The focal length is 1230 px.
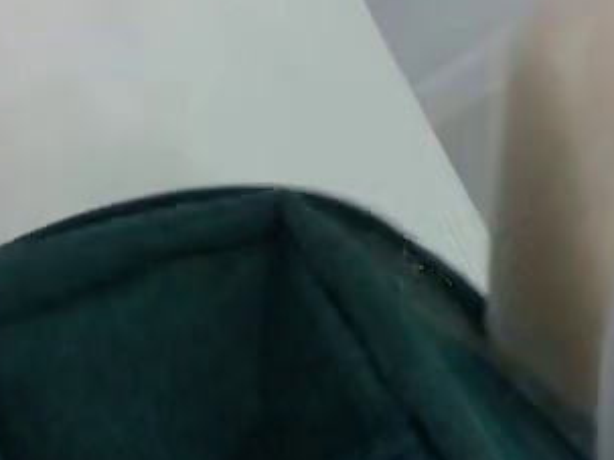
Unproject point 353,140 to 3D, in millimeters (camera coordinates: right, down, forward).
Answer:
(28, -54, 751)

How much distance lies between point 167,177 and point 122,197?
41mm

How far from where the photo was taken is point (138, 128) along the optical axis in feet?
1.819

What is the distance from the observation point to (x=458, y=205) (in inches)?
33.37

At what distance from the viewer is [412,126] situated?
848 millimetres

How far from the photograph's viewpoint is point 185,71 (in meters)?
0.617

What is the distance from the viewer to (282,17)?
29.62 inches

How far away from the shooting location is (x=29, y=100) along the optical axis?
497 mm

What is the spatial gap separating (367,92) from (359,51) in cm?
3.8

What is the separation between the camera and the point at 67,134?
19.95 inches

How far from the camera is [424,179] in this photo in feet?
2.690

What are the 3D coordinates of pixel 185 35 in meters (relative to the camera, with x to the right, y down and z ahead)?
(-0.062, -0.099, 0.636)

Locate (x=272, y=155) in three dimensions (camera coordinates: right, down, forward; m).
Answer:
(-0.018, -0.039, 0.651)

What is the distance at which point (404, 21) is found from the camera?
42.82 inches
